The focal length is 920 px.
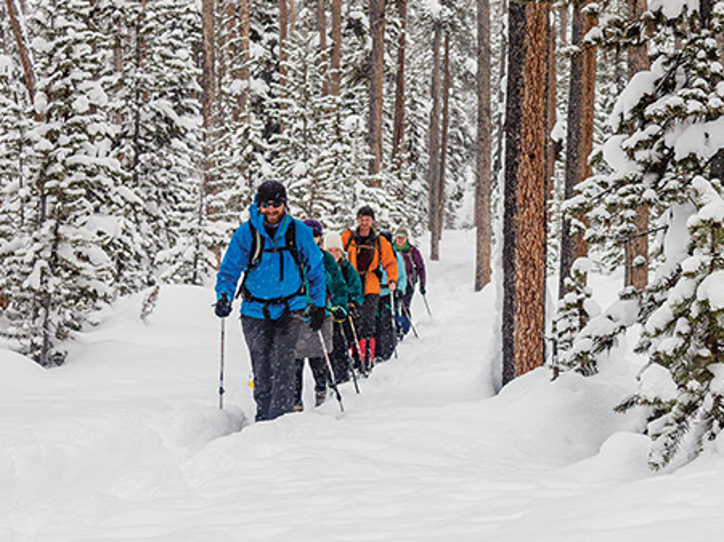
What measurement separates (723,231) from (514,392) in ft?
11.5

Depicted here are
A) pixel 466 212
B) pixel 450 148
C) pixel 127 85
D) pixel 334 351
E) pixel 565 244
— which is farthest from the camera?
pixel 466 212

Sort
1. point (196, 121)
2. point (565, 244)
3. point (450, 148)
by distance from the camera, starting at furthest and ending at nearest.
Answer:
point (450, 148)
point (196, 121)
point (565, 244)

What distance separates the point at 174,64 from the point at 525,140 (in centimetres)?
1596

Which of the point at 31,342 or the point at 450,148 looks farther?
the point at 450,148

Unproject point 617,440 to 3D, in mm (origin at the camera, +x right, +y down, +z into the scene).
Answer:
(1850, 1237, 6664)

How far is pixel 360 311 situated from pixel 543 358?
3745mm

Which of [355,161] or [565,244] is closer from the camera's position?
[565,244]

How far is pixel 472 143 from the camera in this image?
49.9 metres

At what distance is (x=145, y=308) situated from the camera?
1553cm

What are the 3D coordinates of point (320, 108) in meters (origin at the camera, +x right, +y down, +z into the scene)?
(-1.10, -4.42, 25.33)

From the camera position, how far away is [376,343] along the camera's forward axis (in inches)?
568

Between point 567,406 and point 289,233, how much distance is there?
296 centimetres

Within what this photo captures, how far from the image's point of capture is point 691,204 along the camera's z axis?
6851 mm

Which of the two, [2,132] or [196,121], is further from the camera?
[196,121]

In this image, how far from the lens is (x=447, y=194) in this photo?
159 feet

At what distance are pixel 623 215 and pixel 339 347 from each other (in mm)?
6006

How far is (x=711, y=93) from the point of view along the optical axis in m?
6.57

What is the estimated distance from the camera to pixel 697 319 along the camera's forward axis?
580 centimetres

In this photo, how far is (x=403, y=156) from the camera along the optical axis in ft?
110

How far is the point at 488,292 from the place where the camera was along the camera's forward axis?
80.8 ft

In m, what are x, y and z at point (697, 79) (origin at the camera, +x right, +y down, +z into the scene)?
(2.53, -1.44, 6.61)

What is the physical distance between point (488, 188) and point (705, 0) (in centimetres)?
2154
